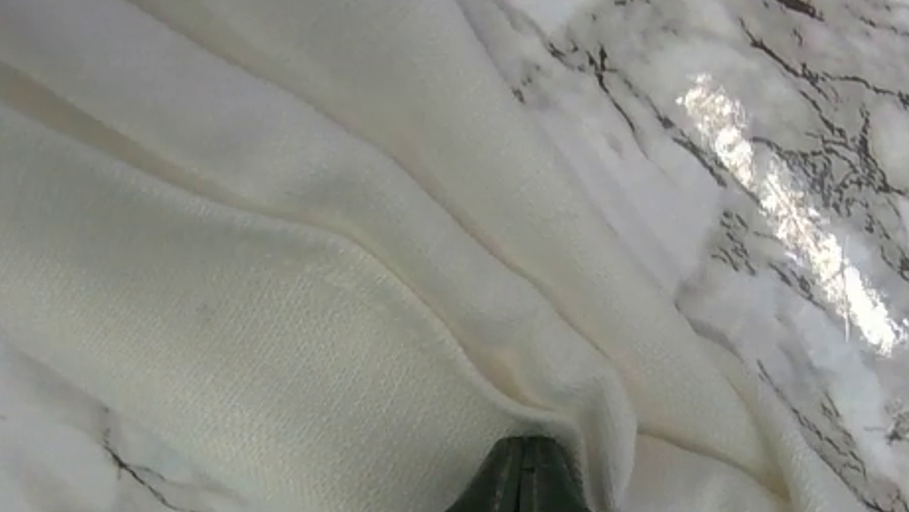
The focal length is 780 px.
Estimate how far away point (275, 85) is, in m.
0.128
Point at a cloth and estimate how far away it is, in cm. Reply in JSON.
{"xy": [238, 180], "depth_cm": 12.9}
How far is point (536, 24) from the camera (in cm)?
12.8
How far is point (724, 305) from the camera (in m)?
0.147
